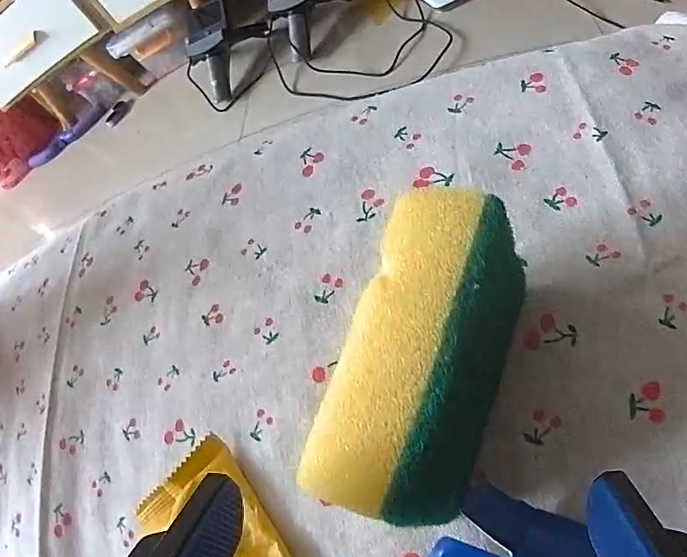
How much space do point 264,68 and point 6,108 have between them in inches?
27.25

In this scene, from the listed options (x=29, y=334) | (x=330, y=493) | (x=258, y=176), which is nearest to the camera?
(x=330, y=493)

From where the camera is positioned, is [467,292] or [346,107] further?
[346,107]

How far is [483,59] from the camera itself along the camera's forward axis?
720 millimetres

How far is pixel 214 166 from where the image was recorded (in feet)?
0.959

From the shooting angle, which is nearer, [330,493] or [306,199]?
[330,493]

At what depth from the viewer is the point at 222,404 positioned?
0.215 metres

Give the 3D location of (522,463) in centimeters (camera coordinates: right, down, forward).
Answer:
(5.6, 5.8, 15.4)

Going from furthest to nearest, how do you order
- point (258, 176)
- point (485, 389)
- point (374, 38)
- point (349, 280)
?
point (374, 38) > point (258, 176) > point (349, 280) > point (485, 389)

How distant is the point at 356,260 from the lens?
0.721 feet

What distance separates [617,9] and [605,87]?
64.5cm

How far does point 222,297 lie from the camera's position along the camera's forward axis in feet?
0.797

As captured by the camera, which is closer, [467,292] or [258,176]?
[467,292]

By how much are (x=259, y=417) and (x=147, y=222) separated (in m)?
0.151

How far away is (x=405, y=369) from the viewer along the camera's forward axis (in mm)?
121

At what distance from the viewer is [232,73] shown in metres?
0.993

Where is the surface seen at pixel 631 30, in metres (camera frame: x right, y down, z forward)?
(0.139, -0.132, 0.223)

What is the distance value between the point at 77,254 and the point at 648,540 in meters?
0.334

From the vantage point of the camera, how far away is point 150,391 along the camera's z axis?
0.238 m

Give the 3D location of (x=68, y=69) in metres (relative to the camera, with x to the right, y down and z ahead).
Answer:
(-0.666, -0.510, 1.094)

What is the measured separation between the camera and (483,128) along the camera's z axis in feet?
0.730

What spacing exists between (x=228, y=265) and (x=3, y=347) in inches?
7.92
